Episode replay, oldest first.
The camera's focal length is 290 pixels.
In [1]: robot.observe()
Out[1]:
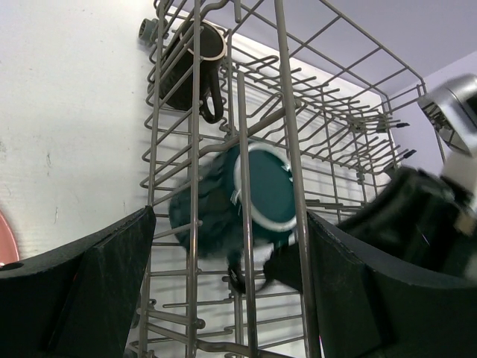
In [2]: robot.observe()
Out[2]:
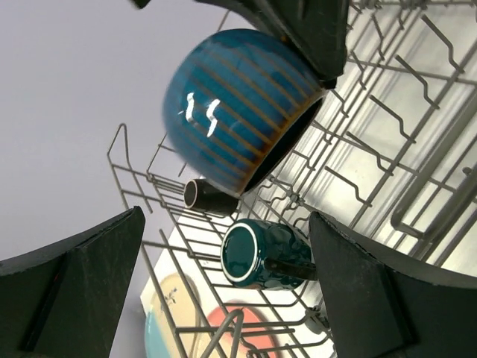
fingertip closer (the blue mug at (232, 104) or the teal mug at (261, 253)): the blue mug
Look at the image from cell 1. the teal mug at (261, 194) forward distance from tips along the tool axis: 1.7 in
